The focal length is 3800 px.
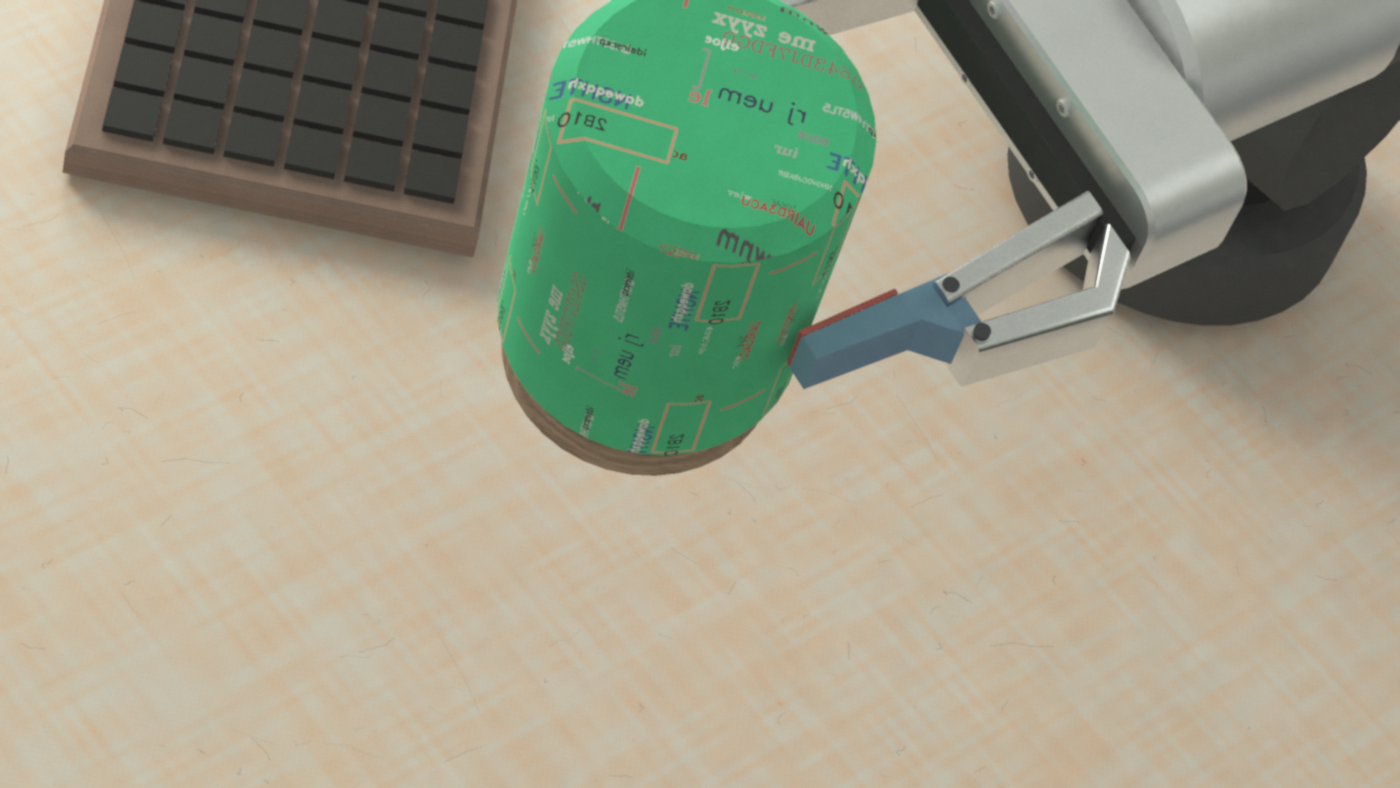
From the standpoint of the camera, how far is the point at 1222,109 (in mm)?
1008

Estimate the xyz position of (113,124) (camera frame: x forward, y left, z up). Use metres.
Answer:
(1.175, 0.181, 0.083)

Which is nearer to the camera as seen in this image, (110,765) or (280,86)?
(110,765)

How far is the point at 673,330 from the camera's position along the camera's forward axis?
36.76 inches

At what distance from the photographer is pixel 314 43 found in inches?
47.75

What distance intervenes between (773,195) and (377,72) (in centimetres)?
32.9

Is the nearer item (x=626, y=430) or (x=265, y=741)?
(x=626, y=430)

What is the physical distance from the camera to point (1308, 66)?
1.02 meters

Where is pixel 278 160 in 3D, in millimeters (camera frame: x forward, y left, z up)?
(1184, 131, 73)

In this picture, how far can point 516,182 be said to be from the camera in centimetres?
121.8

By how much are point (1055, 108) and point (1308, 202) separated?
239 millimetres

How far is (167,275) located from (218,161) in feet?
0.13

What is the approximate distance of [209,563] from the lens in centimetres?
110.5

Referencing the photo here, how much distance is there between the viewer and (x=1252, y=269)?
1.22m

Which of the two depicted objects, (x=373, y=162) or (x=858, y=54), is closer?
(x=373, y=162)

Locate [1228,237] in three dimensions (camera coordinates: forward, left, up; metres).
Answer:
(1.222, -0.170, 0.050)

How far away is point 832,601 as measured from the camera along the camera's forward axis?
1.14 metres

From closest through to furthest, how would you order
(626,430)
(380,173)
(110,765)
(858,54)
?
1. (626,430)
2. (110,765)
3. (380,173)
4. (858,54)

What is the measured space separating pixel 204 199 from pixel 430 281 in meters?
0.07

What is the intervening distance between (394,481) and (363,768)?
0.333 feet

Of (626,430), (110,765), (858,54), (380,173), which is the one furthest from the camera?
(858,54)

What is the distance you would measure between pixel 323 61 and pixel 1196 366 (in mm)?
298

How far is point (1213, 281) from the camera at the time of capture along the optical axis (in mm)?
1221
